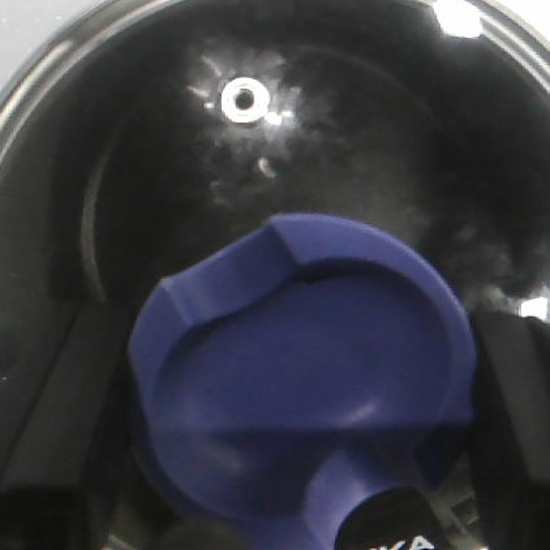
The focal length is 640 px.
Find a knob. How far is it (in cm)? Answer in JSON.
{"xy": [306, 361], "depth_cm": 10.1}
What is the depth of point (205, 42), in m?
0.183
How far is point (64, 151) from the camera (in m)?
0.186
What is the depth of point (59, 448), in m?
0.078
